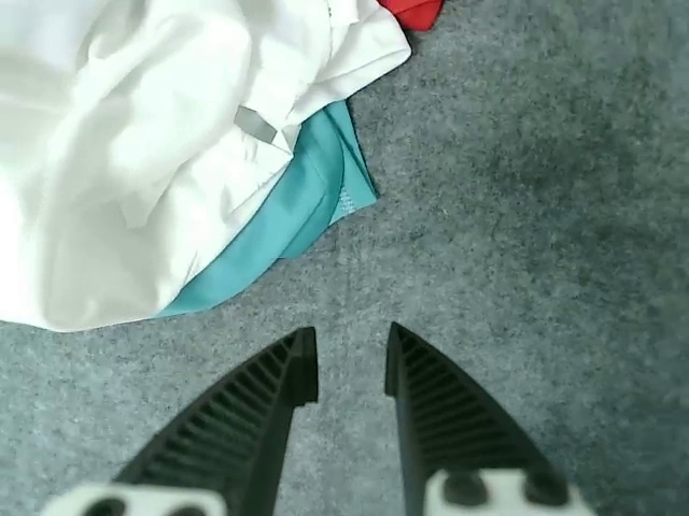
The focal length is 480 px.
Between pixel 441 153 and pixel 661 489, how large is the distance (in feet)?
0.66

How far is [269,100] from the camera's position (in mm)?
214

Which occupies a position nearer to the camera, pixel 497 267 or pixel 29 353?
pixel 497 267

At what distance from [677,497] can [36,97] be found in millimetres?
337

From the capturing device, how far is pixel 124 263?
0.20 m

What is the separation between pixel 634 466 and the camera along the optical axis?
0.791ft

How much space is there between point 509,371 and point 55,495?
0.27 metres

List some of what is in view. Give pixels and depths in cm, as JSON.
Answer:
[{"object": "teal shirt", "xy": [300, 205], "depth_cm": 23.1}]

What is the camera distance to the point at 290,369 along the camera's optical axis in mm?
115

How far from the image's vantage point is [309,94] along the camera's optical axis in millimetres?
222

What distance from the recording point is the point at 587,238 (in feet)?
0.79

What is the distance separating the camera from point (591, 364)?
0.24 m

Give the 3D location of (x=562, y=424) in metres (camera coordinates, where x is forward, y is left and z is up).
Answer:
(0.245, -0.110, -0.082)

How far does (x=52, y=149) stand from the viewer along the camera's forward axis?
0.18 meters

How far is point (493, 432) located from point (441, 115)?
19.2 cm

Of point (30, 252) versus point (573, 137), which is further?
point (573, 137)

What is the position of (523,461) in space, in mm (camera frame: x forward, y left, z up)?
(83, -31, -34)

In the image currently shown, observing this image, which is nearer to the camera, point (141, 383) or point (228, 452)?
point (228, 452)
